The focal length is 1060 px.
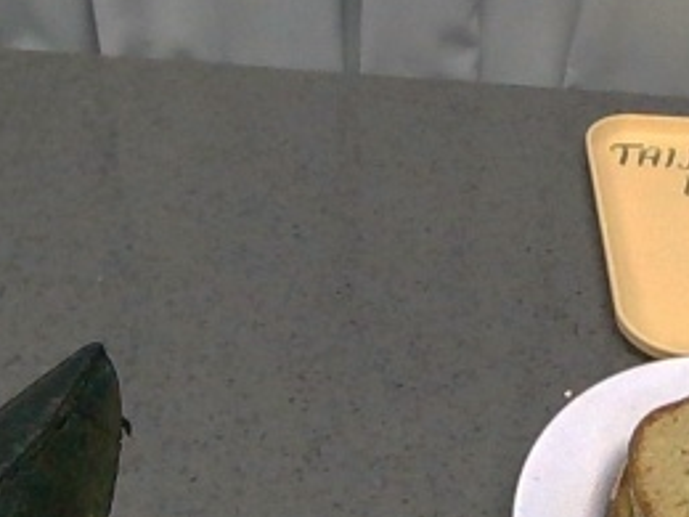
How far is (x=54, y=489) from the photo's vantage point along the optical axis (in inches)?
3.47

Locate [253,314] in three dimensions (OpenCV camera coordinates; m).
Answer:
(-0.044, 0.027, 0.537)

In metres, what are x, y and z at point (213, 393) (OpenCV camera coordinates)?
(-0.058, 0.060, 0.492)

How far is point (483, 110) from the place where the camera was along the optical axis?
27.89 inches

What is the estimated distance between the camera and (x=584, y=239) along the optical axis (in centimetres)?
58.9

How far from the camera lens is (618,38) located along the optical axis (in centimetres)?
70.2

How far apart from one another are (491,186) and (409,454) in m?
0.222

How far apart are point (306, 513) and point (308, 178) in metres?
0.250

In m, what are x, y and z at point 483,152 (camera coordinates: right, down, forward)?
(0.089, -0.067, 0.663)

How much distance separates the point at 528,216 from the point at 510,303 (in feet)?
0.267

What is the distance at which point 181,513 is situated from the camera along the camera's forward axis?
438 mm

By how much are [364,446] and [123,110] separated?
1.099 ft

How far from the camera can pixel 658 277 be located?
554 mm

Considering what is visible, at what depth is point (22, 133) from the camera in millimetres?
679

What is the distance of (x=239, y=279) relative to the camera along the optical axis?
56.1 cm

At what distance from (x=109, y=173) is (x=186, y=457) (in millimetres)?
236

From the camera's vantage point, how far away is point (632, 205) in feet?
2.003

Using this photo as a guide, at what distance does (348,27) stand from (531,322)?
297 mm
